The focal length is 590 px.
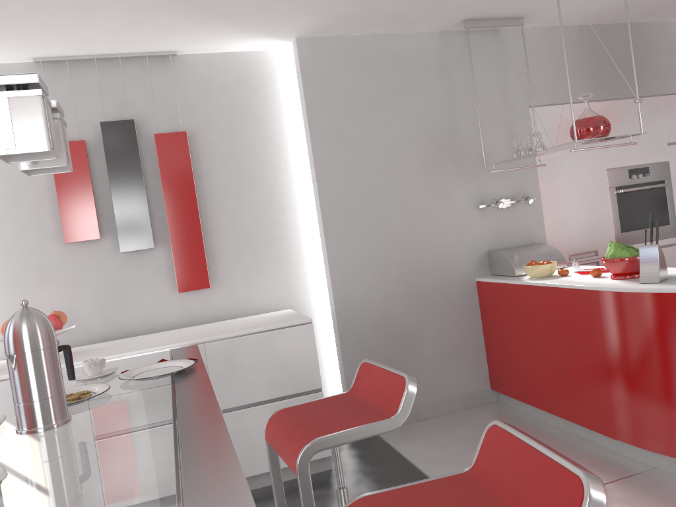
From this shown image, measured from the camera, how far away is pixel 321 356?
157 inches

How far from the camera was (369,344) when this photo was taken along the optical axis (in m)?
3.86

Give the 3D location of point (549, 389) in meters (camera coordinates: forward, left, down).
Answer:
(3.45, -1.25, 0.80)

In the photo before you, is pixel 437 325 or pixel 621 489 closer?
pixel 621 489

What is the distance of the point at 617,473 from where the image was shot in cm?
280

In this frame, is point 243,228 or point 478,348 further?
point 478,348

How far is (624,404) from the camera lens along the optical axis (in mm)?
2882

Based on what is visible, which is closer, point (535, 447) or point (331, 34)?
point (535, 447)

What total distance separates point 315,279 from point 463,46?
6.29 ft

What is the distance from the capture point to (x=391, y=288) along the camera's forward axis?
12.8ft

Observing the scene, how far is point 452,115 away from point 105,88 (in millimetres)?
2269

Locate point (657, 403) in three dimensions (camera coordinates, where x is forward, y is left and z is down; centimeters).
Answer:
(271, -148, 69)

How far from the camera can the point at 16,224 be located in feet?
11.4

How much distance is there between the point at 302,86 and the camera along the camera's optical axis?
12.3ft

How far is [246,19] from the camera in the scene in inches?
130

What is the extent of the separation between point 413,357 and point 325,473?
102cm

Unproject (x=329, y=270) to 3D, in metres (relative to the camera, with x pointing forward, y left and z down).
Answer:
(3.79, 0.05, 0.11)

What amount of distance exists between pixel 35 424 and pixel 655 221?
455cm

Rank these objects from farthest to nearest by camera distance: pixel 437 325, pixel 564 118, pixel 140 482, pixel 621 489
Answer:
1. pixel 564 118
2. pixel 437 325
3. pixel 621 489
4. pixel 140 482

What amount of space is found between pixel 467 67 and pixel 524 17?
49 cm

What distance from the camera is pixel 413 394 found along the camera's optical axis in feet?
6.04

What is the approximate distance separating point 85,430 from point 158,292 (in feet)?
8.34

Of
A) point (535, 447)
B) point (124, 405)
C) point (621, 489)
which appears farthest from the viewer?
point (621, 489)
